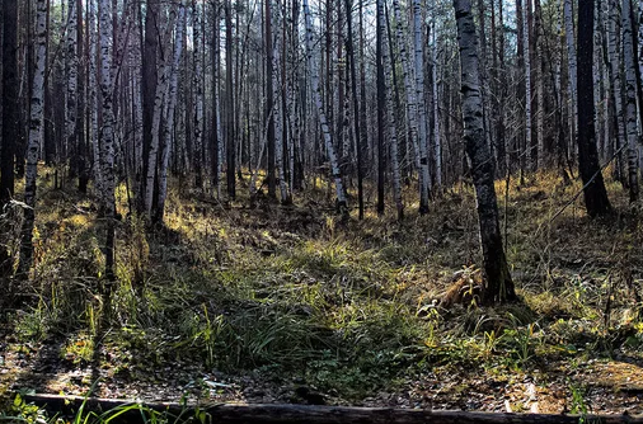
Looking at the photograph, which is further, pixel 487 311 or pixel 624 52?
pixel 624 52

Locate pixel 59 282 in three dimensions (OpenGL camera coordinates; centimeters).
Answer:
(-273, -73, -579)

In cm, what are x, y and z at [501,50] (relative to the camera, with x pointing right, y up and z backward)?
(644, 580, -2058)

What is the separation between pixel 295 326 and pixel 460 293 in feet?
6.53

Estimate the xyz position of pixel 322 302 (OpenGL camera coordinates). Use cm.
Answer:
(1, -106, -659)

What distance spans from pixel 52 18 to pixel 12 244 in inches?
1040

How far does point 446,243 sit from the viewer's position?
34.4 ft

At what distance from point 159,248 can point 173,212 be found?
402 cm

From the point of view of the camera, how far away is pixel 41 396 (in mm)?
3285

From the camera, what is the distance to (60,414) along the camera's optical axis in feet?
10.6

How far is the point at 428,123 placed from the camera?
74.4 feet

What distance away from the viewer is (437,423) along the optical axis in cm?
325

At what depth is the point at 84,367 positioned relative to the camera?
4486mm

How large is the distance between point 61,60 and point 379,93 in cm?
1847

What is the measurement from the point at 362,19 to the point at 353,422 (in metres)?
27.3

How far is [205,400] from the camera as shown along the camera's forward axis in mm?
3671

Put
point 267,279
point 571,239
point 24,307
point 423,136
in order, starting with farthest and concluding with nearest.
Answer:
point 423,136, point 571,239, point 267,279, point 24,307

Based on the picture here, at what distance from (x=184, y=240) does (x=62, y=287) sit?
14.0 ft

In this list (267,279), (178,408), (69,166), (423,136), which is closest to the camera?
(178,408)

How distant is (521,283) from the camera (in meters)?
7.08

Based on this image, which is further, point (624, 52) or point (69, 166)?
point (69, 166)

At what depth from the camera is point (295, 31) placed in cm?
1818

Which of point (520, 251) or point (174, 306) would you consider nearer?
point (174, 306)
